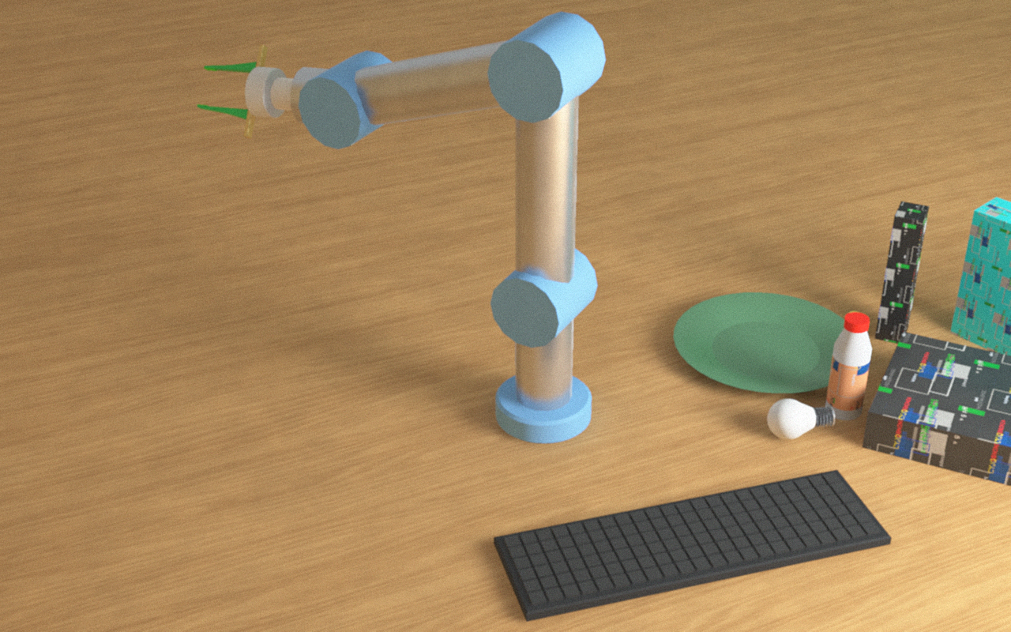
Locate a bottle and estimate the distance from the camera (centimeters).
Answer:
[850,368], 172.6 centimeters

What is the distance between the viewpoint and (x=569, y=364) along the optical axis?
1715 mm

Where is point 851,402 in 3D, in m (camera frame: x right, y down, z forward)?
(0.443, 0.111, 1.753)

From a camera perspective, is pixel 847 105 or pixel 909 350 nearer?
pixel 909 350

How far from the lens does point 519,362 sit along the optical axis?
171.4 cm

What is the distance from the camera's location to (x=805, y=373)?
1.853 m

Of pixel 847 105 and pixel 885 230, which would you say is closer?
pixel 885 230

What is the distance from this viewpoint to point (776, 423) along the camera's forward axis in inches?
67.33

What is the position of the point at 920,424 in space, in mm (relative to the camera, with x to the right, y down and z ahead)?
(505, 132, 1664)

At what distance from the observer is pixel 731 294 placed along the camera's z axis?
1998 mm

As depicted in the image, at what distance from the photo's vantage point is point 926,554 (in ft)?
5.081

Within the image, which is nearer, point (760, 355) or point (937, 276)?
point (760, 355)

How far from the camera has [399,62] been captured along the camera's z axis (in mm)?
1657

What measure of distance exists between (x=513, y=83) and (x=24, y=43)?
1828mm

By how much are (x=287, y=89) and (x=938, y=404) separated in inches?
35.77

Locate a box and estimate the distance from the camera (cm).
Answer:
[901,271], 186.3 cm

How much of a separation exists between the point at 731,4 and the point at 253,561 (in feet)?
6.683

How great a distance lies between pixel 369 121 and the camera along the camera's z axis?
5.560 ft

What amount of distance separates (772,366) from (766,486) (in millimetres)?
278
